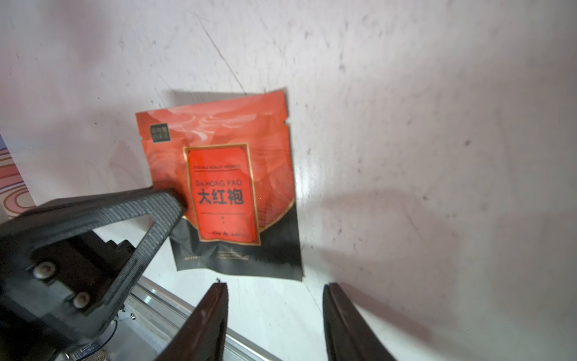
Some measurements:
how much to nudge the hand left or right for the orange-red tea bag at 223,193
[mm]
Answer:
Just about 31 mm left.
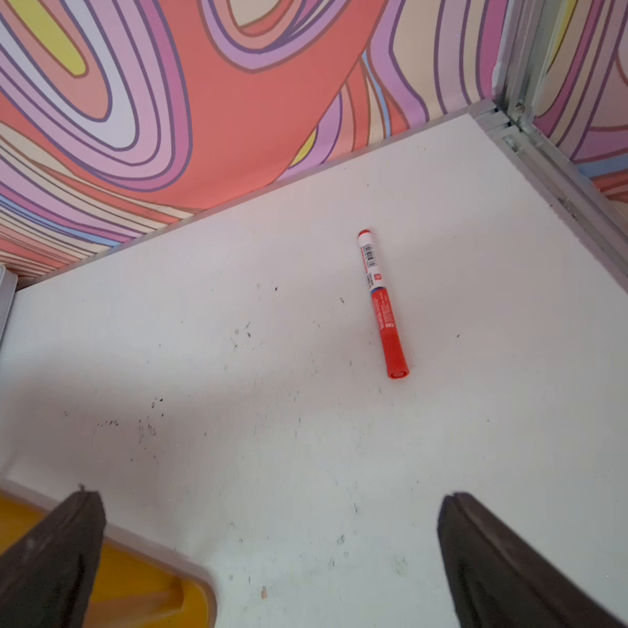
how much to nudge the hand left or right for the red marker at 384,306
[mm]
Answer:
Just about 92 mm right.
